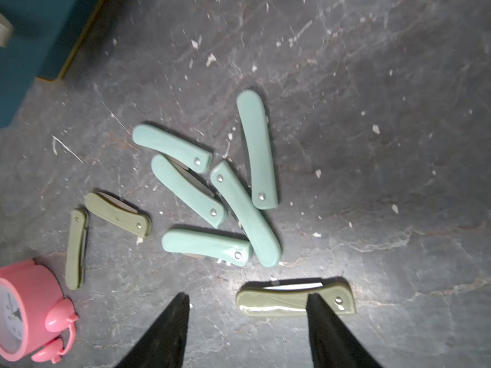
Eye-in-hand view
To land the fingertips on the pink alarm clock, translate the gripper 28 cm left, 16 cm down and 10 cm forward.
